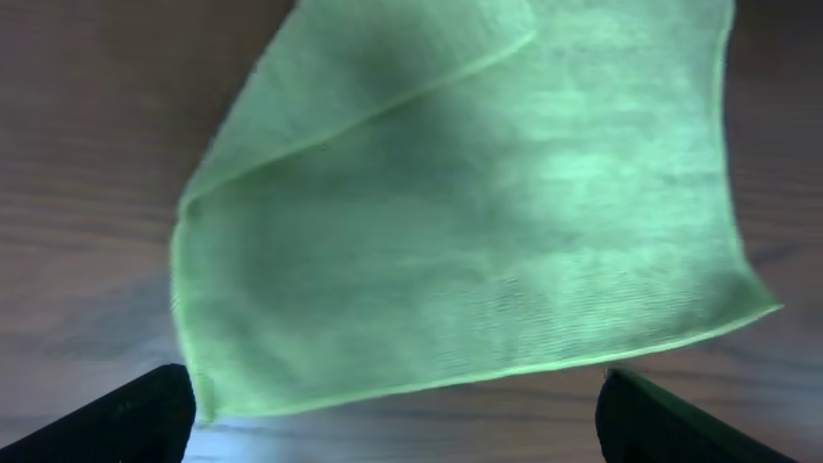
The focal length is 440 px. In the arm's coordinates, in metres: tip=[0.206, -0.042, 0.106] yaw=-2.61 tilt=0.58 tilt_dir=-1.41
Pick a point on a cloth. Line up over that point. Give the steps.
Cloth: pixel (456, 225)
Spot straight below the gripper: (330, 323)
Gap right in the picture ≈ 0.063 m
Gap up in the picture ≈ 0.049 m
Picture right, in the arm's axes = (cos(yaw), sin(yaw)) = (cos(-2.61), sin(-2.61)) = (-0.862, -0.507)
Picture up, in the arm's axes = (-sin(yaw), cos(yaw)) = (0.507, -0.862)
Move = gap right · picture right + gap up · picture up = 0.063 · (-0.862, -0.507) + 0.049 · (0.507, -0.862) = (-0.029, -0.074) m
Goal = tip + move = (0.206, -0.042) + (-0.029, -0.074) = (0.177, -0.116) m
Distance to move = √((-0.029)² + (-0.074)²) = 0.079 m
Lined up already (within 0.02 m)? 0.079 ≥ 0.02, so no
